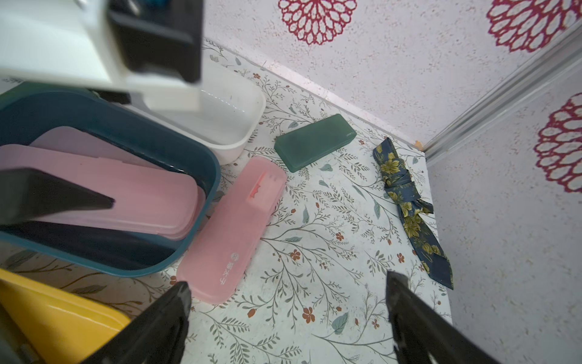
Mirror this picture across its vertical midline: is the blue bin near (75, 241) now right or left of centre?
(A) left (B) right
Answer: (B)
Which side of the image centre is crowded by the blue bin near (75, 241), right or left?
(A) left (B) right
Answer: (A)
Someone facing the camera is told to glance toward the dark blue floral necktie. With 12 o'clock straight ahead, should they glance nearer 3 o'clock or 9 o'clock?
(A) 3 o'clock (B) 9 o'clock
Answer: (B)
